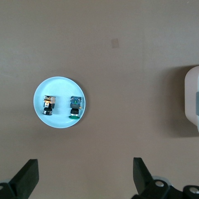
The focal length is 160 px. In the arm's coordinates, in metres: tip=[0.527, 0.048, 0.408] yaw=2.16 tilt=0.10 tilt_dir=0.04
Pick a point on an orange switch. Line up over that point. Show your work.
Orange switch: at (49, 106)
Spot straight below the gripper: (100, 98)
Gap right in the picture ≈ -0.173 m
Gap up in the picture ≈ -0.016 m
Picture right, in the arm's axes = (cos(yaw), sin(yaw)) = (cos(2.16), sin(2.16)) = (-0.556, 0.831)
Picture up, in the arm's axes = (-sin(yaw), cos(yaw)) = (-0.831, -0.556)
Move = gap right · picture right + gap up · picture up = -0.173 · (-0.556, 0.831) + (-0.016) · (-0.831, -0.556) = (0.109, -0.135) m
New position = tip + move = (0.527, 0.048) + (0.109, -0.135) = (0.636, -0.087) m
Distance to move = √(0.109² + (-0.135)²) = 0.174 m
Lined up before moving (within 0.02 m)? 0.174 ≥ 0.02, so no
